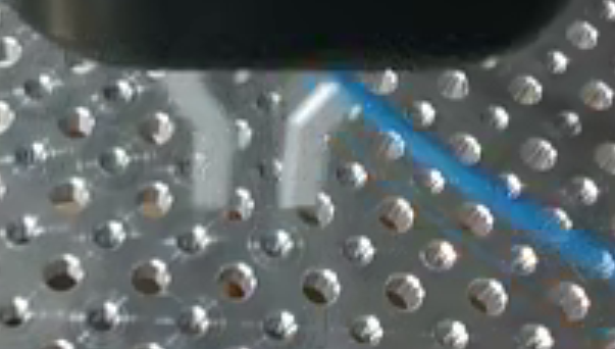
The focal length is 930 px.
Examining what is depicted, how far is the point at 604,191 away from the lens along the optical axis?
0.826 feet

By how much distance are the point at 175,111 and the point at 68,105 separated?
0.027 meters

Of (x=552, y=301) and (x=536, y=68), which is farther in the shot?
(x=536, y=68)

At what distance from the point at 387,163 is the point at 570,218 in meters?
0.048

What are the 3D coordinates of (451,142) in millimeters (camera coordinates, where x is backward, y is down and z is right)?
(-250, -9, 37)

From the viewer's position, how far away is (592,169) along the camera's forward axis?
25.4 cm

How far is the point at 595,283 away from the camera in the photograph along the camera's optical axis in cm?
23.8

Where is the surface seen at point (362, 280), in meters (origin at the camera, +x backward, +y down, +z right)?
(-0.225, 0.025, 0.013)

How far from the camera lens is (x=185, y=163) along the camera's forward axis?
22.9 centimetres

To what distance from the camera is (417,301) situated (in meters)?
0.227

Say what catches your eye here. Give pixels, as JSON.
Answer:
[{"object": "cable", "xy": [576, 246]}]

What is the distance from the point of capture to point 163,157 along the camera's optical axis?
228 mm

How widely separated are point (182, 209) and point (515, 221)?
8.4 centimetres

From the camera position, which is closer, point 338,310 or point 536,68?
point 338,310

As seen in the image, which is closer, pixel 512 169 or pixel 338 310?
pixel 338 310

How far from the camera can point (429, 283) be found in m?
0.228

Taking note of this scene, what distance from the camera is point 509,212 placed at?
24.3cm

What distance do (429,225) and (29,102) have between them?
105mm
